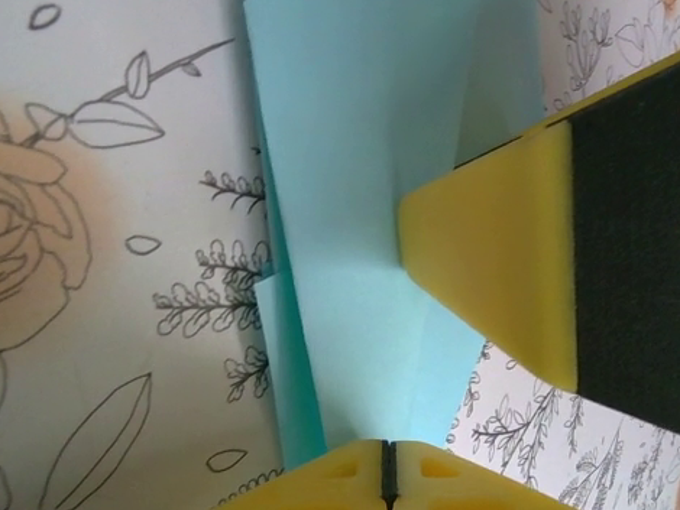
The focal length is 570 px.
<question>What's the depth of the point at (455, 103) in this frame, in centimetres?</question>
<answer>11.8 centimetres</answer>
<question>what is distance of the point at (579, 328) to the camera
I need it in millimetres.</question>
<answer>70 millimetres</answer>
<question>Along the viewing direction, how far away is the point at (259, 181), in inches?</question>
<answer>3.6 inches</answer>
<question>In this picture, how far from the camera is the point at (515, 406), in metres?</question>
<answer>0.152 metres</answer>
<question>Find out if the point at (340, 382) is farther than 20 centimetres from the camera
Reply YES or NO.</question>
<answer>NO</answer>
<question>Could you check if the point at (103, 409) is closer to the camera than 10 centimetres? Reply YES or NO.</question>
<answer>YES</answer>
